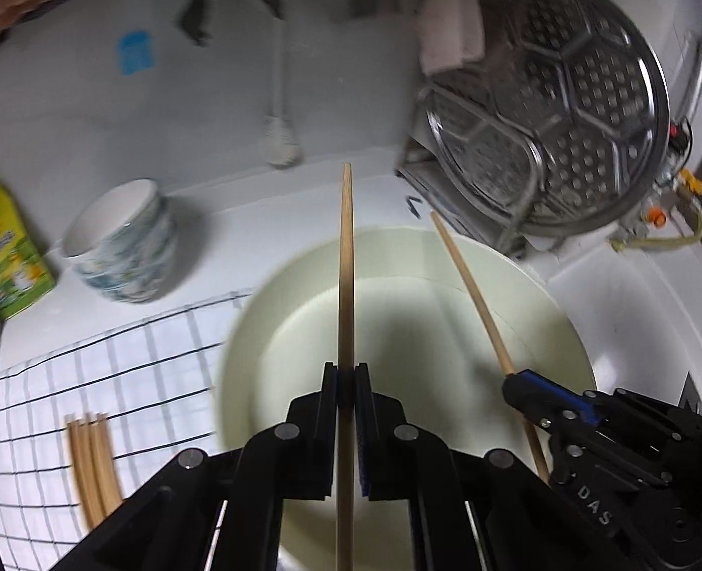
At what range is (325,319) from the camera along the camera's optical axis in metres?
0.267

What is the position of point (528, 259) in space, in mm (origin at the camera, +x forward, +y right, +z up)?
(380, 249, 38)

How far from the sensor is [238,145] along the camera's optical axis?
0.332 m

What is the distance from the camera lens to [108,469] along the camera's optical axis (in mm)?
170

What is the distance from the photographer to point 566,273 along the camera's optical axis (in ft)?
1.255

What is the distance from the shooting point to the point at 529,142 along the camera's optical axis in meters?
0.247

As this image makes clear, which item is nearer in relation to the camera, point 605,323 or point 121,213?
point 121,213

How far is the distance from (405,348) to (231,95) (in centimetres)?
32.2

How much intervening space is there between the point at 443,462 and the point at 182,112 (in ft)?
1.224

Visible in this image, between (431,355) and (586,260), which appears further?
(586,260)

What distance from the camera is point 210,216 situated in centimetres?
37.0

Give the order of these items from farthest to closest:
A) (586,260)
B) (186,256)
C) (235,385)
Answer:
1. (586,260)
2. (186,256)
3. (235,385)

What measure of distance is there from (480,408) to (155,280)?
0.320m

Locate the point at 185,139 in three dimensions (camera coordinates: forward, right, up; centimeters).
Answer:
(29.2, -19.0, 17.0)

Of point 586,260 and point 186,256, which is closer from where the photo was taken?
point 186,256

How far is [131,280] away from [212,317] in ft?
0.285

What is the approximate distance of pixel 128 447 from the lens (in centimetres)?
18.9

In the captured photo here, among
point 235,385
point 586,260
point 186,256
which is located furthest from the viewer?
point 586,260

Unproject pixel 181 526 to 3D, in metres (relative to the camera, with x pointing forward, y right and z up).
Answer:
(0.041, -0.034, -0.049)

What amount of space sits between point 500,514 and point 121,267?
29.2cm

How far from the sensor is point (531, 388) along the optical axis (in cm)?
14.1

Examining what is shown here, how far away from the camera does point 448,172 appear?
37.0 cm

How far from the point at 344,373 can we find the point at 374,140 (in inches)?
15.30
